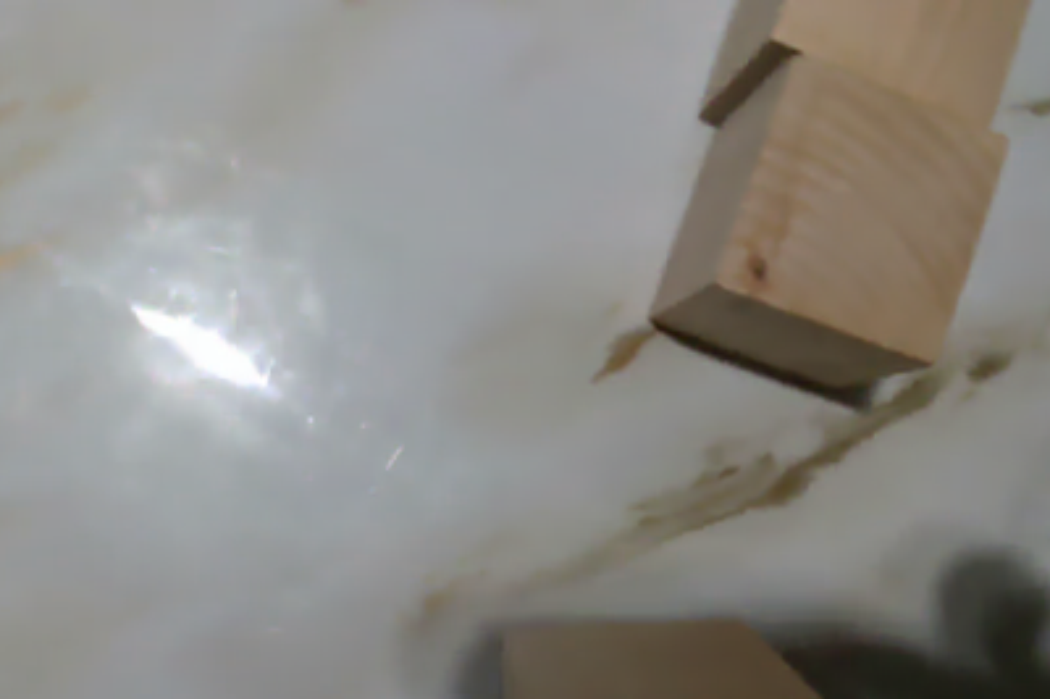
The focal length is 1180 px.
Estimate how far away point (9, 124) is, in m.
0.265
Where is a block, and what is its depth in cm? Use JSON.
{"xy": [828, 237], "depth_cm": 23.4}
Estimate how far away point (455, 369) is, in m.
0.275
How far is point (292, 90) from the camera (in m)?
0.272
